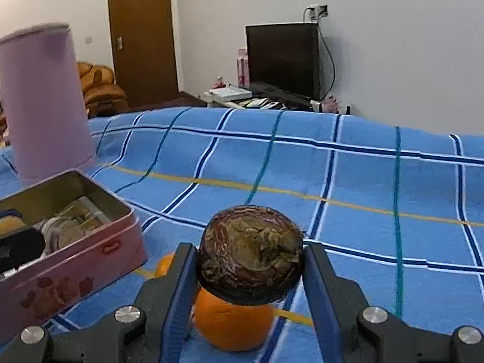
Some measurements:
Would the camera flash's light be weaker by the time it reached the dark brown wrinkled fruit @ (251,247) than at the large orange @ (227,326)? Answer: no
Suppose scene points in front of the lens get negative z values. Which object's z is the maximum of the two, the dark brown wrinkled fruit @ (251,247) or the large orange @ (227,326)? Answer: the dark brown wrinkled fruit
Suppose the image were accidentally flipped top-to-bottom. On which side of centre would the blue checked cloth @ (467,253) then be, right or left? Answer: right
